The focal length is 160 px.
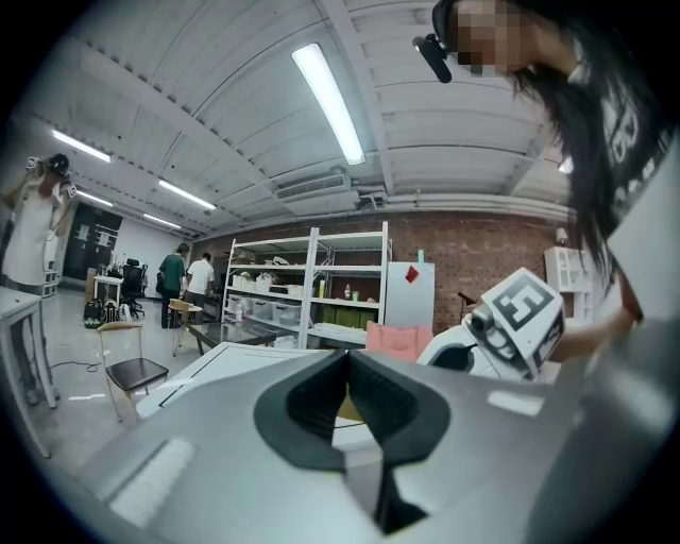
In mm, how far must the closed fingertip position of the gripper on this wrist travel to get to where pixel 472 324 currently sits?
158

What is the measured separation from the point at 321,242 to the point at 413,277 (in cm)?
147.2

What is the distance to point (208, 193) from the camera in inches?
109.00

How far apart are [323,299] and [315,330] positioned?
445 millimetres

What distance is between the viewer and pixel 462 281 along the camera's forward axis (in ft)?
6.841

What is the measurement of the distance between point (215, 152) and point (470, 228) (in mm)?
3936

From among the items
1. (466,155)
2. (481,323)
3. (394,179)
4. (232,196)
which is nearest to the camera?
(481,323)

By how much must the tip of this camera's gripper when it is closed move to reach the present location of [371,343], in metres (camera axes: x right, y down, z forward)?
(0.247, 0.609, 1.266)

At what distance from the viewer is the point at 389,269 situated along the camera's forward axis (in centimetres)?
186.5

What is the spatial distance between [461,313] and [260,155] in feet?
11.934

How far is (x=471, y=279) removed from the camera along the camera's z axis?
2039 mm

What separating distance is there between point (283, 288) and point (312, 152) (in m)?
2.087

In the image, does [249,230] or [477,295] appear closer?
[477,295]

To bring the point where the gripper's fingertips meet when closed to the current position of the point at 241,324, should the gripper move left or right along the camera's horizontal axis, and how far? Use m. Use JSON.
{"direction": "left", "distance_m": 1.158}

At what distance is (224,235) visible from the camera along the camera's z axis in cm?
439.7

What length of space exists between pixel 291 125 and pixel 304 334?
265.0cm

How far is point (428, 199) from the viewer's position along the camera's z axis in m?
2.145

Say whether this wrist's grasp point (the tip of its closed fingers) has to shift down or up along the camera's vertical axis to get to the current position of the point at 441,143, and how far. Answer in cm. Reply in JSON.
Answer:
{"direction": "up", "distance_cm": 167.0}

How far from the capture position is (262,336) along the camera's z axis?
1.346 meters

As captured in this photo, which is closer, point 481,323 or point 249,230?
point 481,323

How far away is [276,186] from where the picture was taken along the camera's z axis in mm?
2651

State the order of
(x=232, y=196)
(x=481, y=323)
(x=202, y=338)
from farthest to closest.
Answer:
(x=232, y=196), (x=202, y=338), (x=481, y=323)

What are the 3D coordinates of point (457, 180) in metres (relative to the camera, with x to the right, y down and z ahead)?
(1.826, -1.461, 2.048)

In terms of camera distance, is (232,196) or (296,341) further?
(232,196)

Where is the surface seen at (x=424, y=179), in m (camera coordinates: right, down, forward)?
(1.295, -1.474, 2.201)

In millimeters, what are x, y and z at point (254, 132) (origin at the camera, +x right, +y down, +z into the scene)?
(-1134, -1776, 1509)

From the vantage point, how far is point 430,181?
222.2cm
